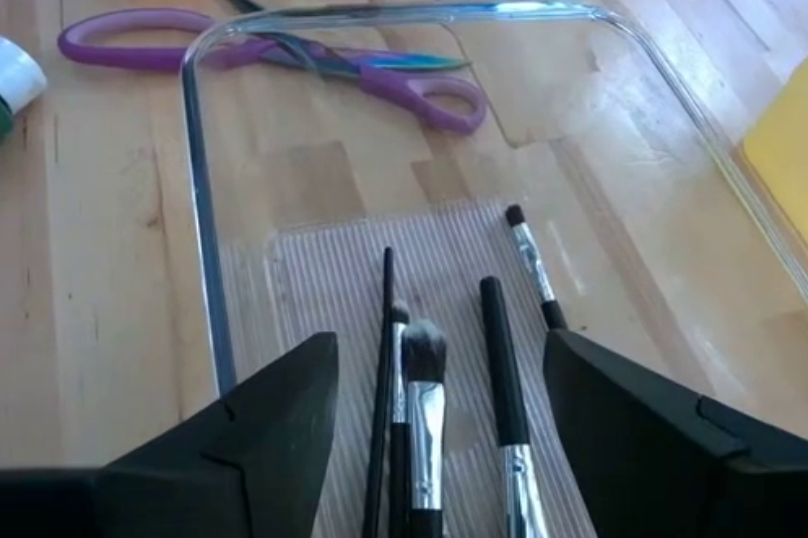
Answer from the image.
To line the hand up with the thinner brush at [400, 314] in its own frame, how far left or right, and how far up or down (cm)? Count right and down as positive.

-1.3, 4.2

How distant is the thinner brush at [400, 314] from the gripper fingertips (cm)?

11.9

